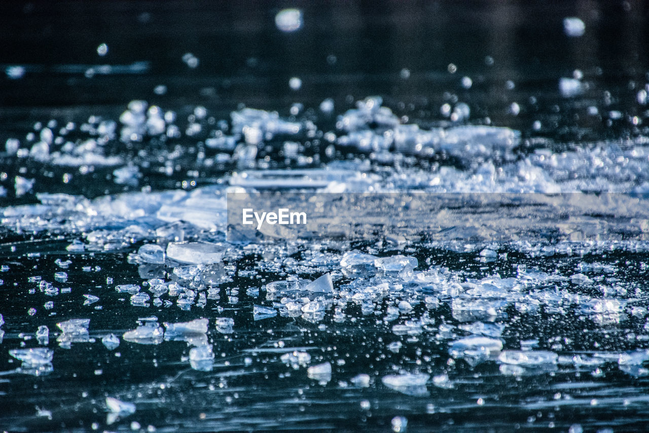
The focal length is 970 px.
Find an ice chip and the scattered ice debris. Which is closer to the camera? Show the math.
Ice chip: pixel (528, 358), depth ≈ 117.2 cm
Scattered ice debris: pixel (194, 252), depth ≈ 143.1 cm
Compare the depths: 117.2 < 143.1
Answer: ice chip
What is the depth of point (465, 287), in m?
1.336
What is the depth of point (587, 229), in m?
1.544
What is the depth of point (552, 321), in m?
1.251
